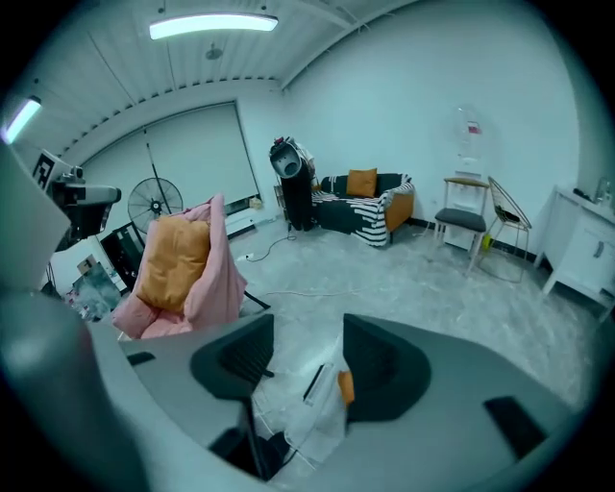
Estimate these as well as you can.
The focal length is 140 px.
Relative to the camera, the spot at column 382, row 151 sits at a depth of 1.51 meters.
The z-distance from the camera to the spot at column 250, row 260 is 1.70 meters.
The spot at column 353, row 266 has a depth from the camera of 1.23 meters.
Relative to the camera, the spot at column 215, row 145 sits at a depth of 2.10 meters.
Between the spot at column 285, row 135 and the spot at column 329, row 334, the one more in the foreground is the spot at column 329, row 334.
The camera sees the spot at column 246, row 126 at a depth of 2.10 meters.
